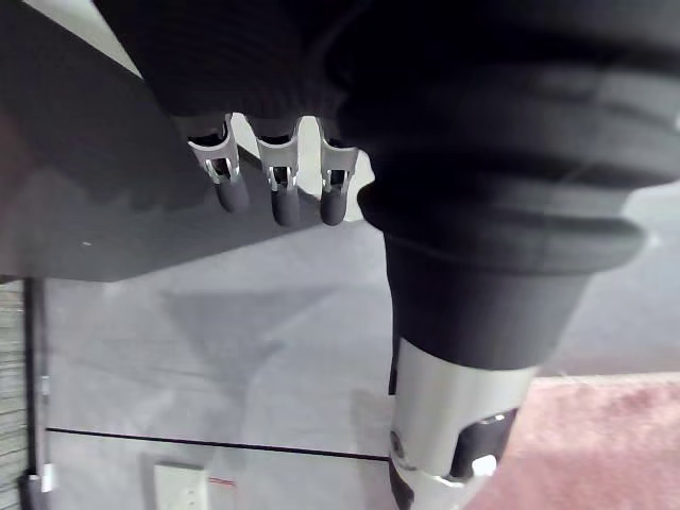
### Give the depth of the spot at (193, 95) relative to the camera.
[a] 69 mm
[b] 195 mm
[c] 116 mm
a

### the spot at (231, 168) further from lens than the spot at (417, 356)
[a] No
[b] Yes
b

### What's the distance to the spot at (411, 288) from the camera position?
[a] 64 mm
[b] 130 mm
a

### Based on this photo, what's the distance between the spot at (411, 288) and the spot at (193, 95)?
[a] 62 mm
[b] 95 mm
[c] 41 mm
a

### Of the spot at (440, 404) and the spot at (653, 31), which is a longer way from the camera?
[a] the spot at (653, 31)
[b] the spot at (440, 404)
b

